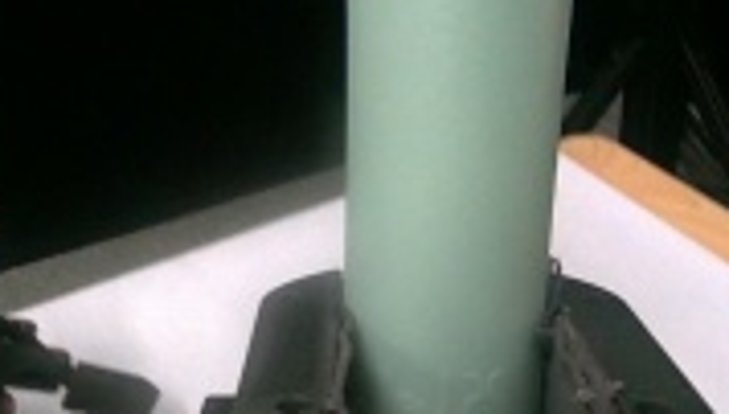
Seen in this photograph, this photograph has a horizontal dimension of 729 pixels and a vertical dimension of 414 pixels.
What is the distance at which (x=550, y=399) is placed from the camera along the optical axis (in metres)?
0.092

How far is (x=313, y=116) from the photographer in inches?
55.15

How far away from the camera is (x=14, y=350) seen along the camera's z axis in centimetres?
38.5

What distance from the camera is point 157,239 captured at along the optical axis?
160.0cm

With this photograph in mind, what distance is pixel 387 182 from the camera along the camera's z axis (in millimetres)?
91

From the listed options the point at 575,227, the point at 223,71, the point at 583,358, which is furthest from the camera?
the point at 223,71

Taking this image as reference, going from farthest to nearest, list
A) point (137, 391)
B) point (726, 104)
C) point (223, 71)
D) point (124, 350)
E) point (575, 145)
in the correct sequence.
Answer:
point (726, 104) → point (223, 71) → point (575, 145) → point (124, 350) → point (137, 391)

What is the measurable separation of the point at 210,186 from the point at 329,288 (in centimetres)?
129.2

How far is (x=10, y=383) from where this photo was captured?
0.386 metres

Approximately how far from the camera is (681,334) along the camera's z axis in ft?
1.501

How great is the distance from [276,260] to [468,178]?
458mm

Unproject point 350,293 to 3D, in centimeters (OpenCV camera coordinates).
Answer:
(-0.2, 0.9, 9.6)

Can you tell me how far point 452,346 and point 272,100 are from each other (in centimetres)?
128.4

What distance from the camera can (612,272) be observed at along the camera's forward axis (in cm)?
50.3

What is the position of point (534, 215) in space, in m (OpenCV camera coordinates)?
(0.017, 0.001, 0.093)

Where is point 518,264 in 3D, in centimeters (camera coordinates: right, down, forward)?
(1.6, 0.6, 9.2)

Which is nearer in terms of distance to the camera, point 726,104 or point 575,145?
point 575,145

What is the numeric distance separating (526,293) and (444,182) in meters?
0.015

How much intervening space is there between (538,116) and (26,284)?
1.646 metres

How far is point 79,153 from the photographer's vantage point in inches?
49.71

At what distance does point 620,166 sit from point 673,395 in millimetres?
573

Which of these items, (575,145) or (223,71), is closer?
(575,145)

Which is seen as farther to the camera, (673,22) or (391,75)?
(673,22)
